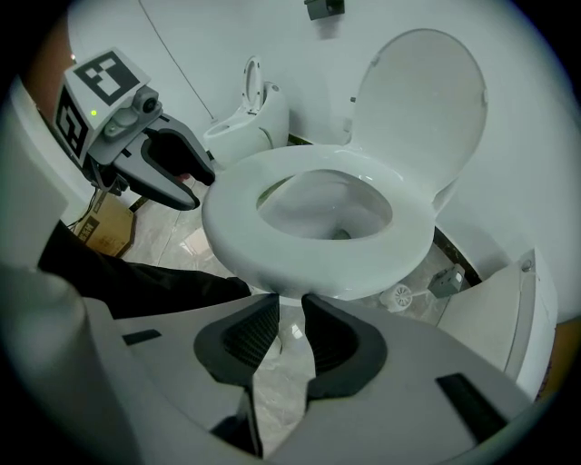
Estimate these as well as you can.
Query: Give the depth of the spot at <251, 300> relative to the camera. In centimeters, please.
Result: Roughly 8.9 cm.
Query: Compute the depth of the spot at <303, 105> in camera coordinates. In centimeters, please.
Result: Roughly 86.2 cm.
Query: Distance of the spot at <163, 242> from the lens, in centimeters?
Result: Roughly 82.5 cm.
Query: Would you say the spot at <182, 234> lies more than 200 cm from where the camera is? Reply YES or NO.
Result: NO.
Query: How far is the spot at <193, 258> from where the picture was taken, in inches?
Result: Roughly 29.2 in.
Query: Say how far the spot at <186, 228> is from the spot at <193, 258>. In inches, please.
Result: Roughly 10.9 in.
